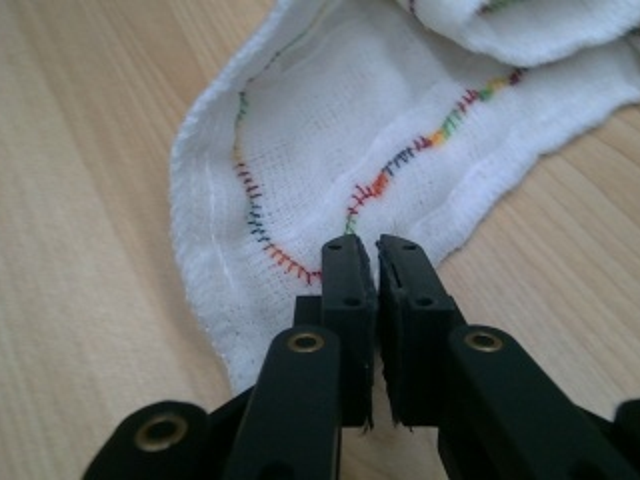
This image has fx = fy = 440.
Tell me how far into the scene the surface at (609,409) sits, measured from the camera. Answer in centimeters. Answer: 10.6 centimeters
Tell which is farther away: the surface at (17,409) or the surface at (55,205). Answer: the surface at (55,205)
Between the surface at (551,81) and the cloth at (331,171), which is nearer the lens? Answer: the cloth at (331,171)
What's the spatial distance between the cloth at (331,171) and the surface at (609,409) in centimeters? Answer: 9.3 centimeters
